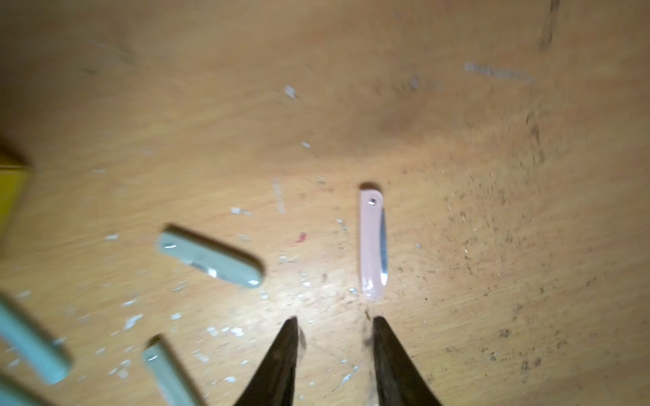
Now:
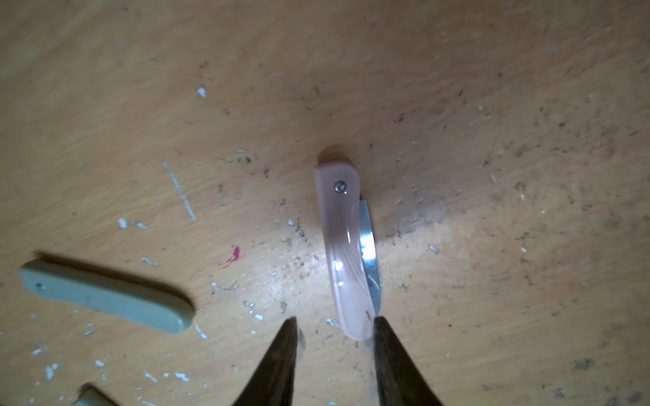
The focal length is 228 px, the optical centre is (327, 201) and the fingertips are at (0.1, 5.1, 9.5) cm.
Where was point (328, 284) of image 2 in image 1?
[355, 263]
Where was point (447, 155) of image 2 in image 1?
[426, 193]
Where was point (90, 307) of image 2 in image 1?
[194, 265]
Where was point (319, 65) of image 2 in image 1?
[368, 142]
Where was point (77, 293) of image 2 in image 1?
[193, 252]
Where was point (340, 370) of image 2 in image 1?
[354, 331]
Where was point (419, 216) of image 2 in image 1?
[411, 225]
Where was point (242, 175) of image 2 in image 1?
[317, 190]
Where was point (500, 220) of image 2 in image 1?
[453, 232]
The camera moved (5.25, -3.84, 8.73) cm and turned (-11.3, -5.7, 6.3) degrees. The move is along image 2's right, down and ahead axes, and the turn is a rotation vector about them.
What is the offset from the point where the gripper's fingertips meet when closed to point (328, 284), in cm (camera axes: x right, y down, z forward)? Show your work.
Match in image 1: (355, 263)
Lens distortion: small
Corrected for the turn = (355, 263) rotated by (11.3, 5.7, -6.3) degrees = (381, 213)
Parallax in y = 213 - 284 = -71 px
Pixels from centre = 213 - 201 = 12 px
Depth = (focal length * move down - pixels from centre * move ahead) / parallax = (228 * (-3.84) - 12 * 8.73) / (-71) = (-875.52 - 104.76) / (-71) = -980.28 / (-71) = 13.8 cm
Right of the camera ≈ 0.0 cm
Down from the camera ≈ 4.7 cm
Offset = (right, down, depth) - fingertips = (0.0, 4.7, 13.8) - (0.1, 5.1, 9.5) = (-0.1, -0.4, 4.3) cm
Would the fingertips close on that exact spot? no
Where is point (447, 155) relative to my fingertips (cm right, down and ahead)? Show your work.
Match in image 1: (426, 193)
Lens distortion: small, but non-square pixels can throw off triangulation
Estimated depth ≈ 10.9 cm
Right of the camera = (x - centre x) * depth / focal length = (447 - 327) * 10.9 / 228 = 5.7 cm
Down from the camera = (y - centre y) * depth / focal length = (155 - 201) * 10.9 / 228 = -2.2 cm
Offset = (right, down, depth) - fingertips = (5.7, -2.2, 10.9) - (0.1, 5.1, 9.5) = (5.6, -7.3, 1.4) cm
Would the fingertips close on that exact spot? no
